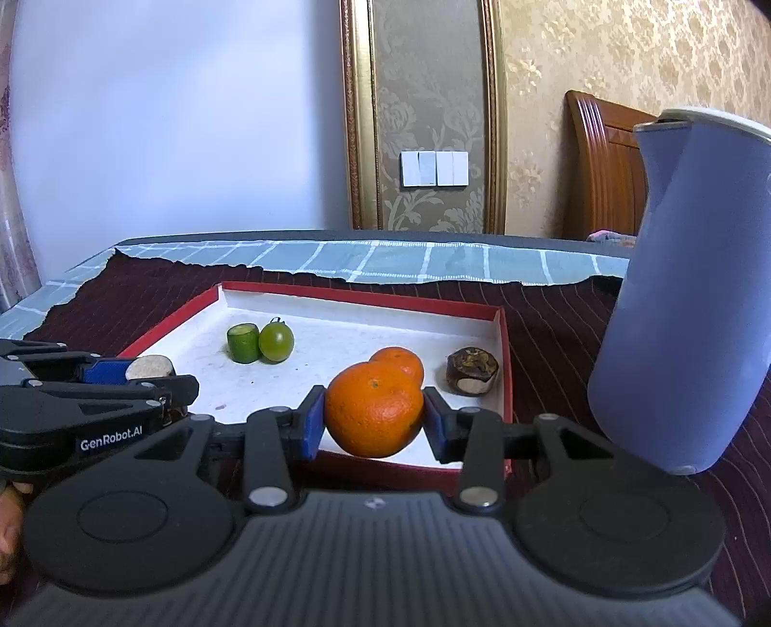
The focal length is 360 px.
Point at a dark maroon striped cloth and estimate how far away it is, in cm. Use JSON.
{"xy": [558, 323], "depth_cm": 34.6}
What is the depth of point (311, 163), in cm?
91.8
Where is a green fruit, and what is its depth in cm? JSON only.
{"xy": [277, 340], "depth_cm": 30.4}
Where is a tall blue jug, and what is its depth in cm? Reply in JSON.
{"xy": [668, 353], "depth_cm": 16.1}
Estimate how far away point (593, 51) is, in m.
0.748
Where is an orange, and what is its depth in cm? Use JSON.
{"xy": [373, 403], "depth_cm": 12.0}
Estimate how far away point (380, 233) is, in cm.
64.6
